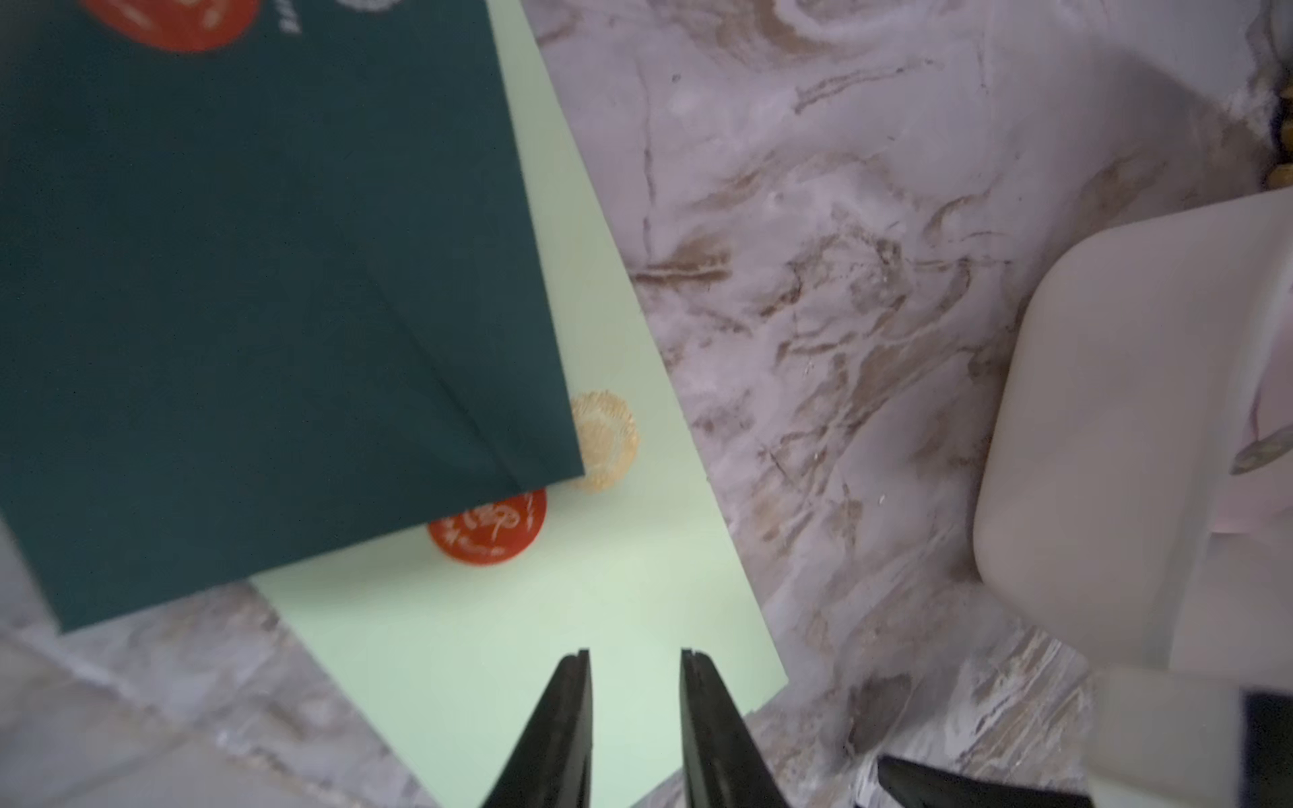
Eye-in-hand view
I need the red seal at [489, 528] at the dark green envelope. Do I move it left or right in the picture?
Left.

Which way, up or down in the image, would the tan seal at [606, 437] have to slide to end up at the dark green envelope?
Up.

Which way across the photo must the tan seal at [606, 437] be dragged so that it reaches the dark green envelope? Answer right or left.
Left.

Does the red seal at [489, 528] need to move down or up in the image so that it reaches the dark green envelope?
Up.

